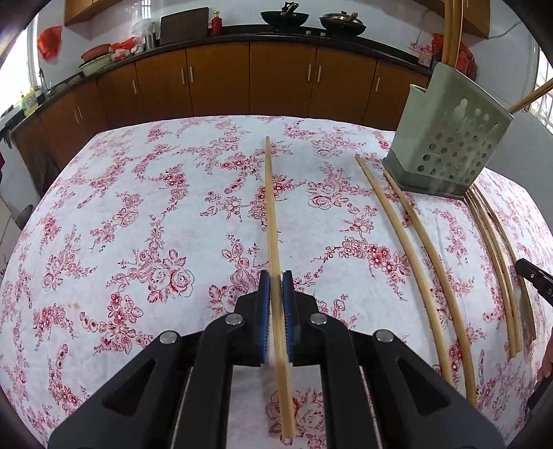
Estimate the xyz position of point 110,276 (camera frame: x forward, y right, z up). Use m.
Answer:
(0.120, -0.123, -0.038)

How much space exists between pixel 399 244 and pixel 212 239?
148 millimetres

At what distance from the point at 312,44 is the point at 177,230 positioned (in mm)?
1276

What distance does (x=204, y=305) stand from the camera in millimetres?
118

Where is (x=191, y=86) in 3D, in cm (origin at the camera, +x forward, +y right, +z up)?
(104.6, -52.3, 85.4)

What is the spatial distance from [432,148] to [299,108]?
123.4 cm

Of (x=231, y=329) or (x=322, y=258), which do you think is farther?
(x=322, y=258)

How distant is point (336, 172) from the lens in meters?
0.208

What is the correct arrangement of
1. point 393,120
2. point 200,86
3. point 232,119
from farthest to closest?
point 393,120 > point 200,86 > point 232,119

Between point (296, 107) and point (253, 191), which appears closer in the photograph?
point (253, 191)

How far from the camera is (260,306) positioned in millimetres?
85

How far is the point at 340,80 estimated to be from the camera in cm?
103.3

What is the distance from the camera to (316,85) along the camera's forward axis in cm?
107.0

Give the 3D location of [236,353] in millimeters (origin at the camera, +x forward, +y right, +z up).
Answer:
(64, -14, -45)

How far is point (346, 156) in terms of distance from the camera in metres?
0.230

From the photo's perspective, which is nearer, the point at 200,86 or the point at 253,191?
the point at 253,191

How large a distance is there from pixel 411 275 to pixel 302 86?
1.286m

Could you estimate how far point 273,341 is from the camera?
0.107 metres

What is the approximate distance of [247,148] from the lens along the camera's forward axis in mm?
222

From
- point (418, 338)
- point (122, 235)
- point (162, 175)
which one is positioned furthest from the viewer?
point (162, 175)

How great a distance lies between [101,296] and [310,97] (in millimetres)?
1370

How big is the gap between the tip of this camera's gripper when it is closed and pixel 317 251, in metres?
0.037

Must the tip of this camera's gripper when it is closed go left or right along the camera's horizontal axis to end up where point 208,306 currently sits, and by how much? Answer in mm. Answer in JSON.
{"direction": "left", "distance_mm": 41}

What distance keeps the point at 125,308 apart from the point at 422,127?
0.279m

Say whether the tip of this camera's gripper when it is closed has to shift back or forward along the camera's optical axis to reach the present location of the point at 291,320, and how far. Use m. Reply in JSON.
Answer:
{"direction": "back", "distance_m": 0.054}

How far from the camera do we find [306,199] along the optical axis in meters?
0.180

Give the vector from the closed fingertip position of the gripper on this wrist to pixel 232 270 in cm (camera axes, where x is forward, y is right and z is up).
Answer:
(0.4, -2.8, 0.5)
